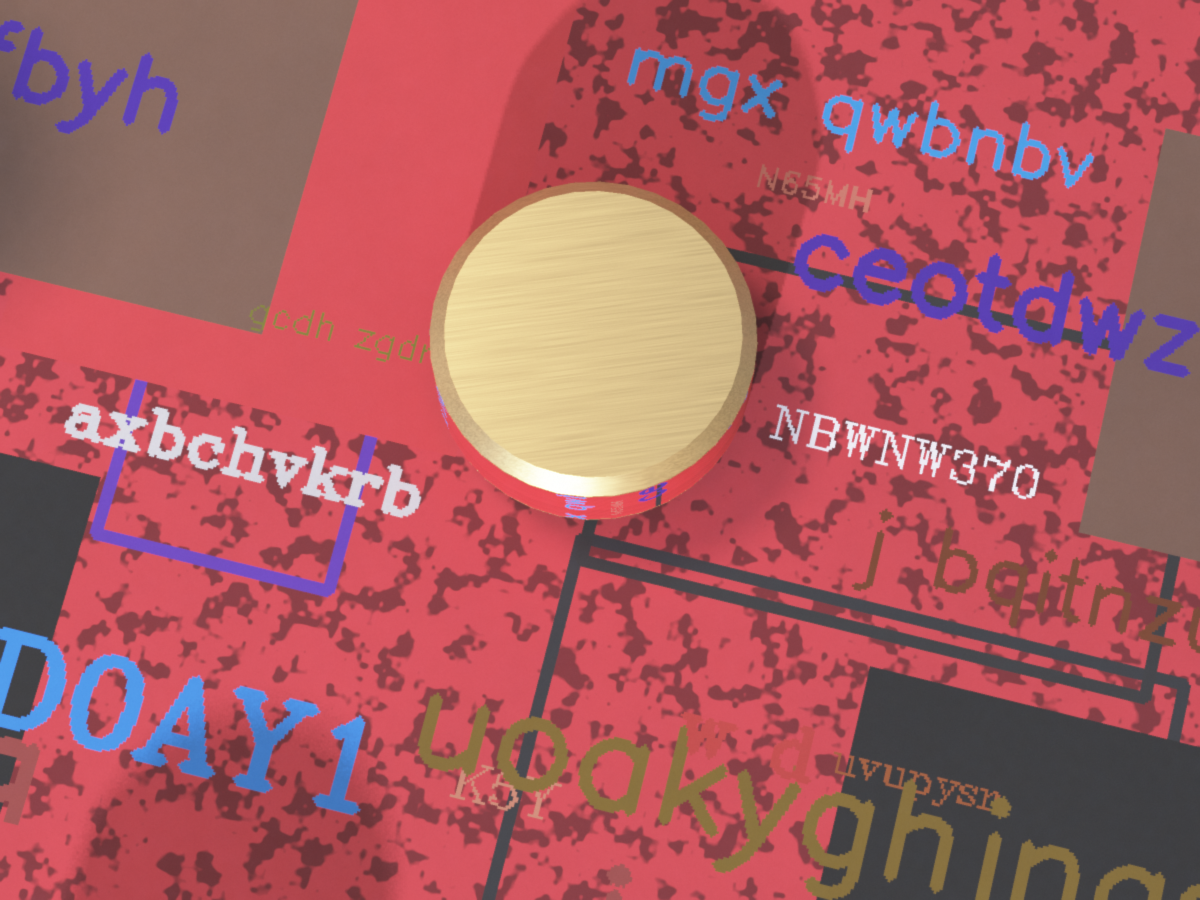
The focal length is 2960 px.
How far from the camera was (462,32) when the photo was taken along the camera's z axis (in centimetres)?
82.0

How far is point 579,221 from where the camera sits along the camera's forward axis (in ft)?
2.526

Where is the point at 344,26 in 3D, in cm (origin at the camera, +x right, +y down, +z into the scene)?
(-7.1, -11.7, 82.1)

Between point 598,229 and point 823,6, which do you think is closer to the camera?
point 598,229

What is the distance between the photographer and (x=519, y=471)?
2.481 ft

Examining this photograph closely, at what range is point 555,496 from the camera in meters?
0.761

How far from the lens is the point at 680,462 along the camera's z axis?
2.483 ft

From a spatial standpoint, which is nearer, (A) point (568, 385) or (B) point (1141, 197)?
(A) point (568, 385)

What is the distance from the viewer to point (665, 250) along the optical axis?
2.520ft

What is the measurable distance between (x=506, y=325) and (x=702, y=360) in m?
0.051

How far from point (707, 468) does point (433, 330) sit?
0.081 meters

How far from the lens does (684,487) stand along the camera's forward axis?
77.9 centimetres

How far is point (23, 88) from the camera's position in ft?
2.678

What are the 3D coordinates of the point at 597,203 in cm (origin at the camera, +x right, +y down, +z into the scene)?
(-0.1, -6.4, 77.1)

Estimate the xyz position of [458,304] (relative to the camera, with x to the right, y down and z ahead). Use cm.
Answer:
(-3.7, -3.8, 76.5)

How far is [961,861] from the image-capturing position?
2.509 ft

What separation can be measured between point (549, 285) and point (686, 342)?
3.9 cm

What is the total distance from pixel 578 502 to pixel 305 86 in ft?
0.481

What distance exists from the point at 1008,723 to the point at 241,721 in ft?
0.658

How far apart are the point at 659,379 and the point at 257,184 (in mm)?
132
